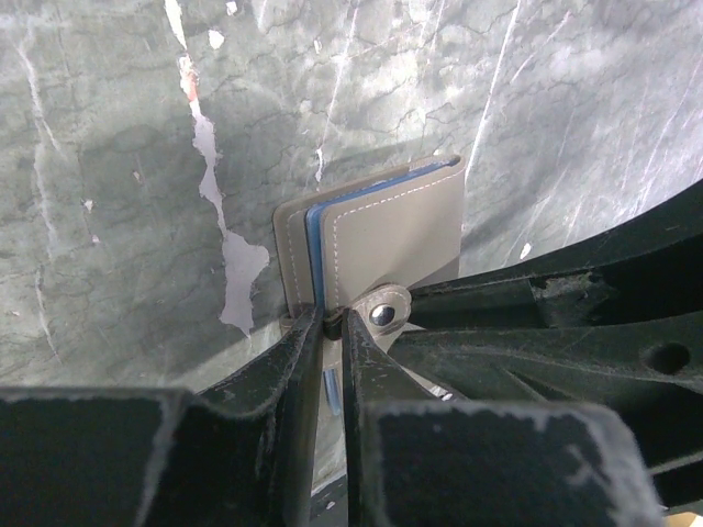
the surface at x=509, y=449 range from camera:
0.033 meters
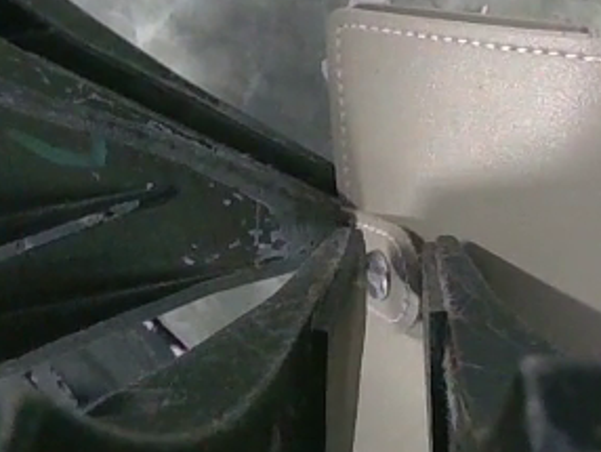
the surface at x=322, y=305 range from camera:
0.109 meters
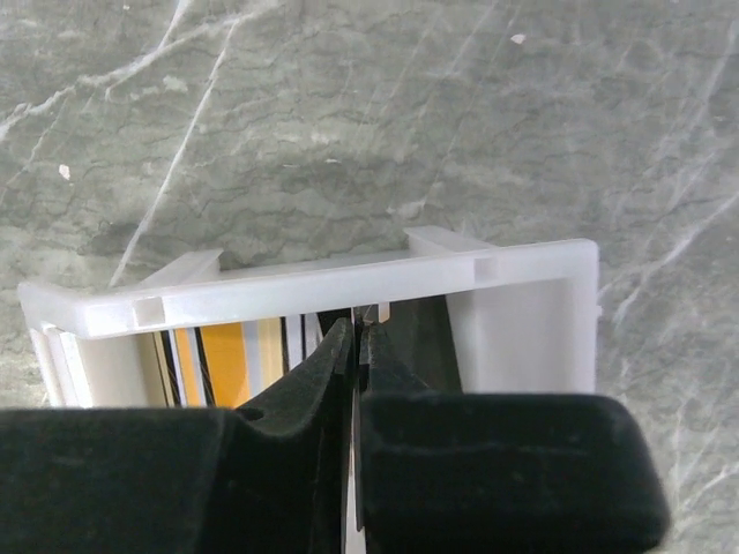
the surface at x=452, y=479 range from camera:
0.030 meters
